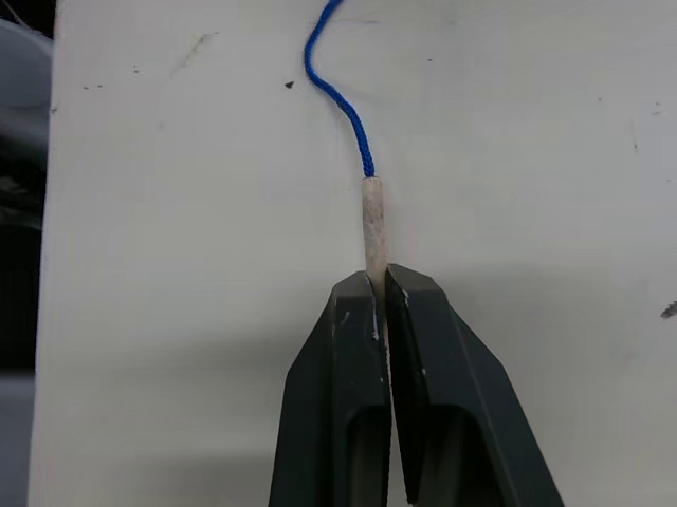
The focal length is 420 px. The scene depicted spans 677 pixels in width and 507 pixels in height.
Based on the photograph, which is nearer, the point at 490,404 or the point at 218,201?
the point at 490,404

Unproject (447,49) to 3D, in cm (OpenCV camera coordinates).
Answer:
(3.2, -5.9, 12.0)

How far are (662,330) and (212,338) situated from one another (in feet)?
0.360

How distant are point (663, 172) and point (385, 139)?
75 mm

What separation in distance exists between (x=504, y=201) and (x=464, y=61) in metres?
0.044

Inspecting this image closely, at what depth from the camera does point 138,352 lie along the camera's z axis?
0.335ft

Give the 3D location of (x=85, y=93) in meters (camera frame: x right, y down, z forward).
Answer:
(-0.075, -0.046, 0.122)

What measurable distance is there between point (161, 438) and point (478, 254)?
3.48 inches

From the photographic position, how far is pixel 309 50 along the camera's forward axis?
12.3 centimetres

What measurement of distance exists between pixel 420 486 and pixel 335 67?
0.107m

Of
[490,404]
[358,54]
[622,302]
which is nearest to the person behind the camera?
[490,404]

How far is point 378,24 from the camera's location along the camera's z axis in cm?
12.3

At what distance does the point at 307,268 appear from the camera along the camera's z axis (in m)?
0.104

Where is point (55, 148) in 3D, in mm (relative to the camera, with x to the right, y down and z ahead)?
(-81, -29, 117)

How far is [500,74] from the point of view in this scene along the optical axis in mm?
118

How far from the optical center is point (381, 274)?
0.102 meters

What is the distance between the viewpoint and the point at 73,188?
0.114 m

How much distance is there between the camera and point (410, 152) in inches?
4.40

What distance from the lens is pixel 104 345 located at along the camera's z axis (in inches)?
4.05

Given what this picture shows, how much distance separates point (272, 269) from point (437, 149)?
0.054 meters

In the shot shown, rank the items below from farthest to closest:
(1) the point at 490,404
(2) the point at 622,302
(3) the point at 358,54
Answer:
(3) the point at 358,54 → (2) the point at 622,302 → (1) the point at 490,404

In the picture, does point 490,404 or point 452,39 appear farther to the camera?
point 452,39

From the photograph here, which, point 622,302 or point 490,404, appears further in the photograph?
point 622,302
